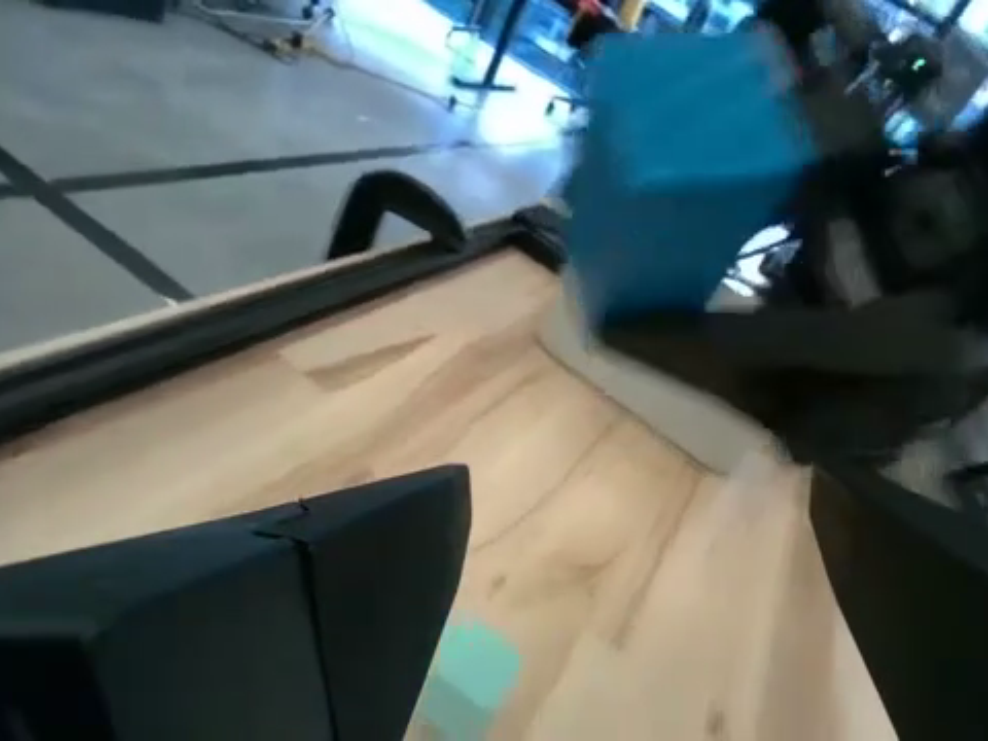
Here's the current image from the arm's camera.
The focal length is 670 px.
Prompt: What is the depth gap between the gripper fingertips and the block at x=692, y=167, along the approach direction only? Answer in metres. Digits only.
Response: 0.009

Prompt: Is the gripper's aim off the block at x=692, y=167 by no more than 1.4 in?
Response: No.

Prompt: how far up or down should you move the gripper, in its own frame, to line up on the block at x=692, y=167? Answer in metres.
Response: 0.051 up

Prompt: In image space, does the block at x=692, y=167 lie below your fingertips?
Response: No.

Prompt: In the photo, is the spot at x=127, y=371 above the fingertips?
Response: Yes.

